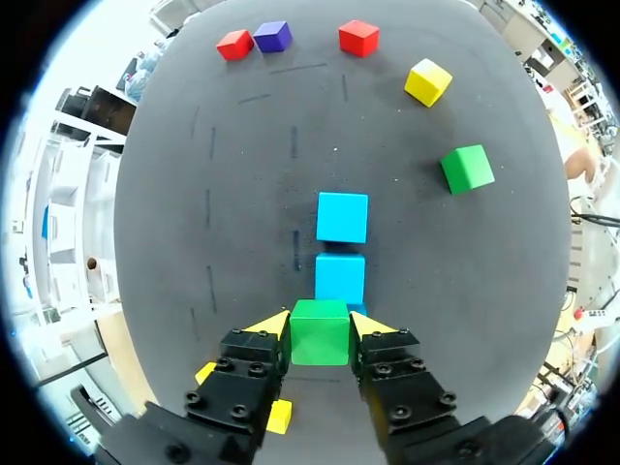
What's the z-distance of the green cube at (320, 345) from the camera? Roughly is fine. Use a full sentence. -> From the viewpoint of this photo, the green cube at (320, 345) is 9 centimetres away.
i need the depth for pixel (231, 289)
Roughly is fine. Tell me briefly. -> The depth of pixel (231, 289) is 16 centimetres.
I want the depth gap: how far behind pixel (335, 310) is pixel (453, 225)? Roughly is fine. Use a full sentence. -> With pixel (335, 310) set to zero depth, pixel (453, 225) sits at 4 centimetres.
Compute the norm of the vector from pixel (204, 224) to pixel (247, 334). Roughly is fine. Tell me briefly. -> Between pixel (204, 224) and pixel (247, 334), the distance is 13 centimetres.
So how far is the green cube at (320, 345) from pixel (330, 211)? Roughly is fine. Use a full sentence. -> distance from the green cube at (320, 345) to pixel (330, 211) is roughly 8 centimetres
Tell me the distance from the camera to pixel (330, 211). Roughly is fine. Use a full sentence. -> In this image, the depth of pixel (330, 211) is roughly 12 centimetres.
What's the camera depth reading for pixel (393, 232)? Roughly is fine. Tell me briefly. -> Pixel (393, 232) has a depth from the camera of 15 centimetres.
Pixel (204, 224) is how far from the camera? Roughly is fine. Tell me briefly. -> Along the camera's viewing axis, pixel (204, 224) is 17 centimetres out.
